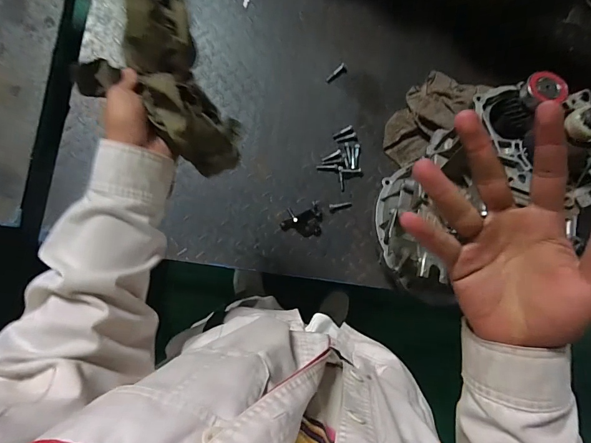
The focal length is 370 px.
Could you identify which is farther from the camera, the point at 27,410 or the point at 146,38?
the point at 146,38

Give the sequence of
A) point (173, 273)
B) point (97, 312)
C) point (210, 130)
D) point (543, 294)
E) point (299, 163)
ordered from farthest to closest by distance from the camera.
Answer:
point (173, 273)
point (299, 163)
point (210, 130)
point (97, 312)
point (543, 294)

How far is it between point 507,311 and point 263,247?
23.38 inches

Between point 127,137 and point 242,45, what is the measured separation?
58.6cm

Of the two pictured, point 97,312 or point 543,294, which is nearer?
point 543,294

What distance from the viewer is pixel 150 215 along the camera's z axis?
1.256 ft

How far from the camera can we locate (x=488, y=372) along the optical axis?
0.29m

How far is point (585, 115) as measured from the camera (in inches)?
16.02

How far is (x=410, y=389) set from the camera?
21.70 inches

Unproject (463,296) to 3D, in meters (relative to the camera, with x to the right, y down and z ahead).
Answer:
(0.132, 0.058, 0.286)

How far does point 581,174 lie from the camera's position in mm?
470

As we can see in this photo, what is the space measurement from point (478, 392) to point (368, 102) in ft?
2.36

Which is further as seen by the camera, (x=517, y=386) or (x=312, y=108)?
(x=312, y=108)

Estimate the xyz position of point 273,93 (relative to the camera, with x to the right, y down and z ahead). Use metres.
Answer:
(-0.050, -0.295, 0.852)

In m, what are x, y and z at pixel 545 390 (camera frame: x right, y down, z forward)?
(0.188, 0.127, 0.273)

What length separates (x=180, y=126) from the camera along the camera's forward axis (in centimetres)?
37.0

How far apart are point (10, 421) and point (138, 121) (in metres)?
0.27

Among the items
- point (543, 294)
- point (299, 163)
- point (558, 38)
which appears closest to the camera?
point (543, 294)

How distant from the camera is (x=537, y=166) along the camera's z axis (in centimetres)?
25.3

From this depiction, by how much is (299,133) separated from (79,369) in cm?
65.0

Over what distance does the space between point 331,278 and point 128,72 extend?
1.891ft

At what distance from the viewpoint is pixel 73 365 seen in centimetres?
32.8

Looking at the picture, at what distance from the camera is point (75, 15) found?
33.42 inches
